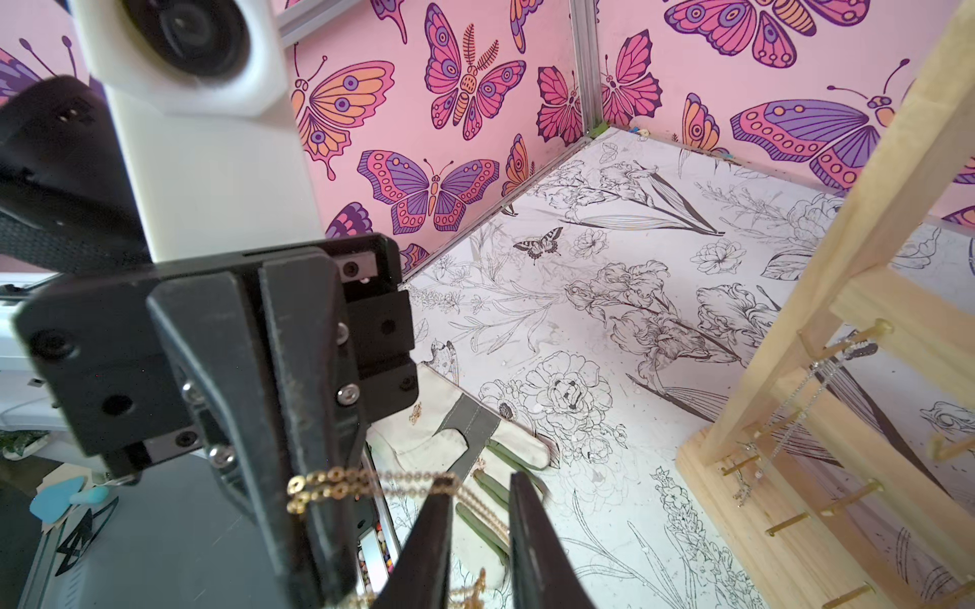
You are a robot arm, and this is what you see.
Query: Ignoring left-right and up-down, how far ahead of the fingers along the gripper's axis is the white work glove?
[A] 16.2 cm
[B] 26.9 cm
[C] 9.8 cm
Result: [B]
Query: Which side would I find the light wooden stand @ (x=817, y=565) on relative to my fingers, left or right?
[A] right
[B] left
Result: [A]
Query: How far to go forward till I'm level with the light wooden stand?
[A] 9.5 cm
[B] 40.9 cm
[C] 84.8 cm
[D] 19.7 cm
Result: [A]
Query: tell me up or down in the wrist image to point at the light wooden stand
[A] up
[B] down
Result: [B]
Query: left or right of the jaws: the white work glove
[A] right
[B] left
Result: [B]
